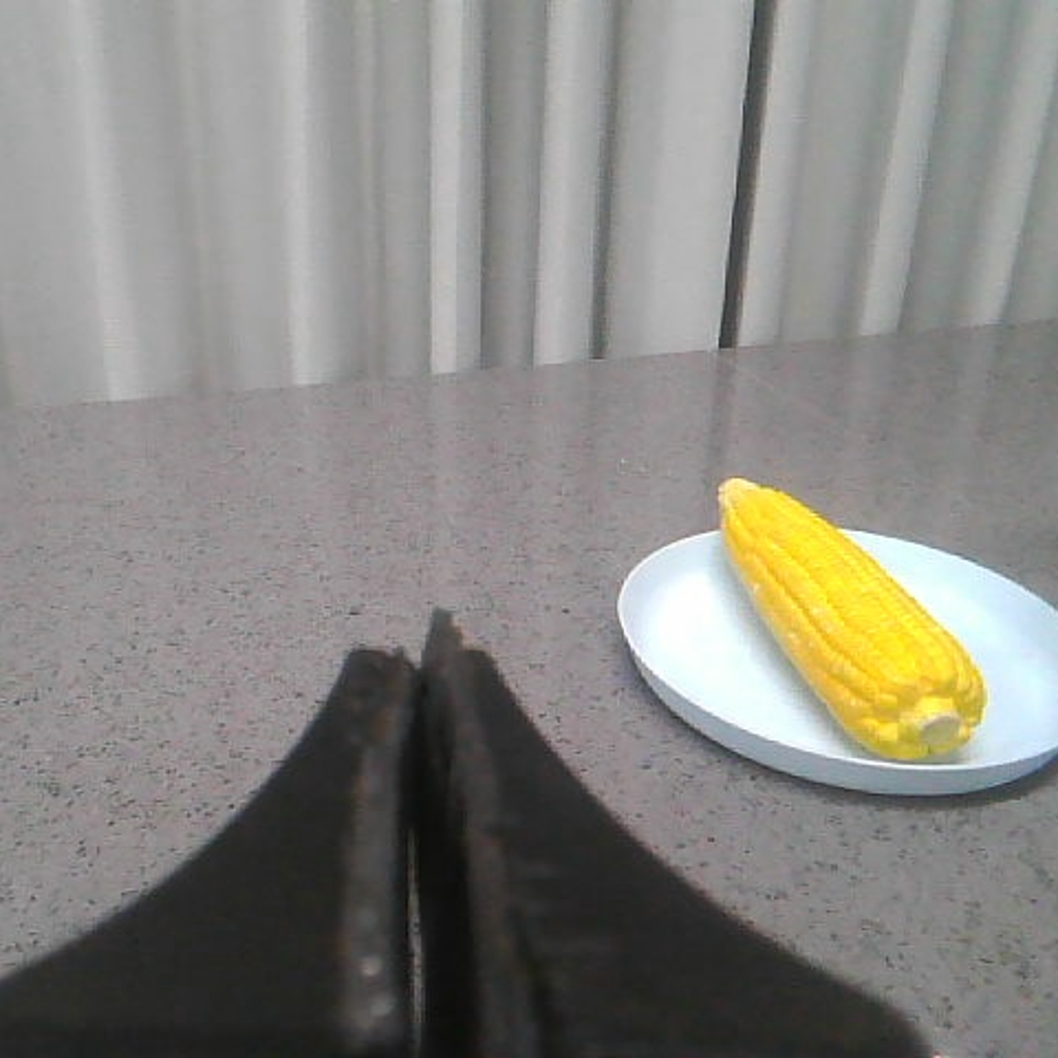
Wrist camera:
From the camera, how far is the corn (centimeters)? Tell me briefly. Roughly 38.0 cm from the viewpoint.
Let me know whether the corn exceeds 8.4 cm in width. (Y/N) N
